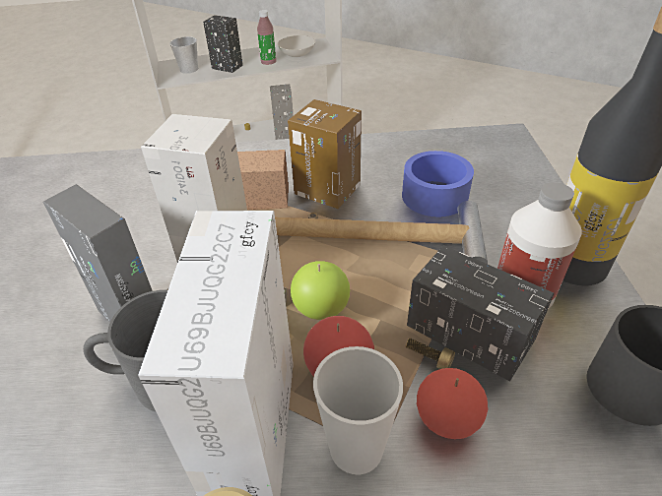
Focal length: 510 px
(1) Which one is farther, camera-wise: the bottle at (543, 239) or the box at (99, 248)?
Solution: the bottle
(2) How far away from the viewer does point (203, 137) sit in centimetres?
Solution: approx. 52 centimeters
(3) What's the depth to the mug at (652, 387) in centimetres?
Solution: approx. 46 centimeters
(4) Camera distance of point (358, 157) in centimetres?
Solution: approx. 75 centimeters
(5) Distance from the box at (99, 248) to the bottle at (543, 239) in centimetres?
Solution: approx. 43 centimeters
